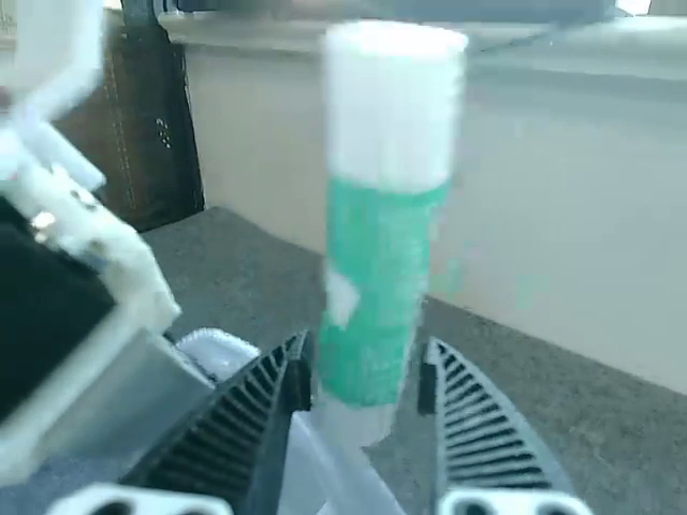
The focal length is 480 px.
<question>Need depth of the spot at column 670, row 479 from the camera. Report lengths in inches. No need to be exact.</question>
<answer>The camera is 13 in from the spot at column 670, row 479.</answer>
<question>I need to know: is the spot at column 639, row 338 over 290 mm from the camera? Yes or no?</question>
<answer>yes</answer>
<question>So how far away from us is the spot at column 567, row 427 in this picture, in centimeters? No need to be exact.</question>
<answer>37 cm from the camera.</answer>
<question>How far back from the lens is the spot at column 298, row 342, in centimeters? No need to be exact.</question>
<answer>About 12 cm.</answer>
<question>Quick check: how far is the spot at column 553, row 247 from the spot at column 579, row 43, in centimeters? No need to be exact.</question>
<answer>Around 16 cm.</answer>
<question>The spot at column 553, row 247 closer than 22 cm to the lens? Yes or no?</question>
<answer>no</answer>
